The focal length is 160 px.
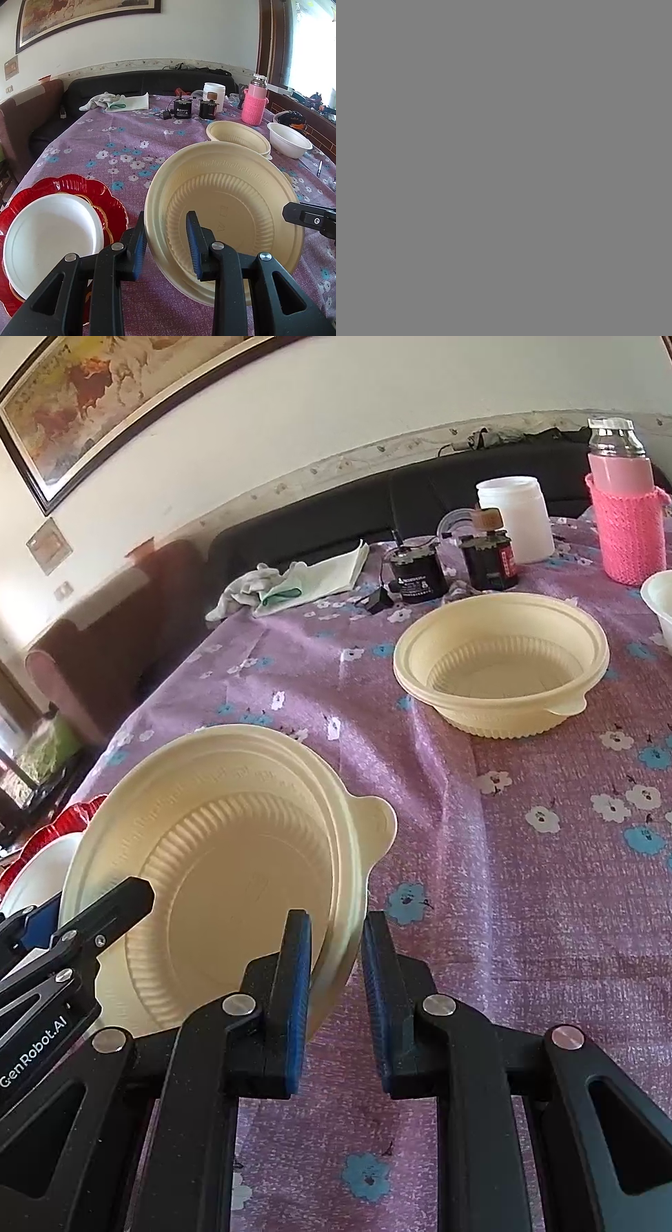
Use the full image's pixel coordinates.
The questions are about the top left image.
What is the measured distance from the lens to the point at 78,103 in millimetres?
1331

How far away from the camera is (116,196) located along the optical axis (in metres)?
0.229

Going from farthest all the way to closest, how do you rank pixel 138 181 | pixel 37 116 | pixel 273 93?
pixel 273 93 > pixel 37 116 > pixel 138 181

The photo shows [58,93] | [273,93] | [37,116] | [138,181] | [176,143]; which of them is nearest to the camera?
[138,181]

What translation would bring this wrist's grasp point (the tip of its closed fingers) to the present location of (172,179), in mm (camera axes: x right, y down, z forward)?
(4, -30, 4)

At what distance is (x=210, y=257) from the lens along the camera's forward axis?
0.070 meters

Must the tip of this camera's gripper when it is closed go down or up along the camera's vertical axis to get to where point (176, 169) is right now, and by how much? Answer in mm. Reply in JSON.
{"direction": "up", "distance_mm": 38}

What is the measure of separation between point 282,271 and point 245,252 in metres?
0.093

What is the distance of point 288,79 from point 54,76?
8.643ft

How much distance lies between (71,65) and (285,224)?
210.8 cm

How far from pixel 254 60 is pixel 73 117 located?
2211mm

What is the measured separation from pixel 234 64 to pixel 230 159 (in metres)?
1.973

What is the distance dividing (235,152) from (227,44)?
1.956m

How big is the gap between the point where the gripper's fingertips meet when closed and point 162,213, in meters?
0.019

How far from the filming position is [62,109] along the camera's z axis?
1.303m

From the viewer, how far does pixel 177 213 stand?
0.464 ft

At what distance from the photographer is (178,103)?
473 millimetres

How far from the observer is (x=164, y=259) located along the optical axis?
0.270 feet

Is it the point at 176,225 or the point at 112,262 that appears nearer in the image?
the point at 112,262

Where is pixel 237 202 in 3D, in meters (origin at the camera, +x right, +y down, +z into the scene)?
(0.076, 0.037, 0.160)

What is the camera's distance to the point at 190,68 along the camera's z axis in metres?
1.473

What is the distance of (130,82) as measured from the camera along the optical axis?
136.3cm

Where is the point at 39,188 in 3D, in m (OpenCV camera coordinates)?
(-0.189, 0.028, 0.175)

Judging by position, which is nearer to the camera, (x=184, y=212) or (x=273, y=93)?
(x=184, y=212)

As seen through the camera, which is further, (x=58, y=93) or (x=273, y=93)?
(x=58, y=93)

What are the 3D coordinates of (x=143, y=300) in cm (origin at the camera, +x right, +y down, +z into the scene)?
(-2.5, 12.9, 11.3)

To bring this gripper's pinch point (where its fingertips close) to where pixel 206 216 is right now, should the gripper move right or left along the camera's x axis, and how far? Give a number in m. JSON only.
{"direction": "right", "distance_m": 0.038}
